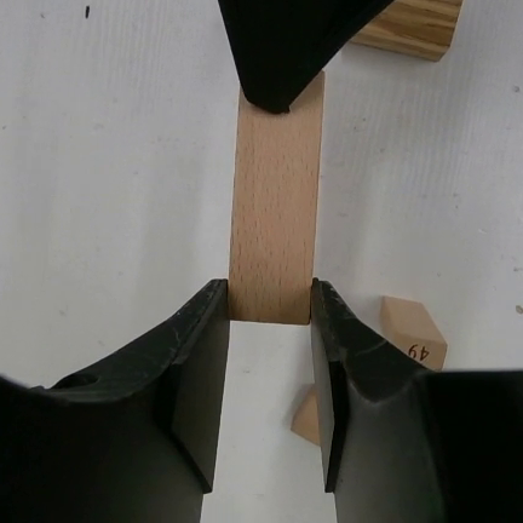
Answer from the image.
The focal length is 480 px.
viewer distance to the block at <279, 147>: 13.1 cm
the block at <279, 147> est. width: 2.3 cm
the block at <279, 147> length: 5.8 cm
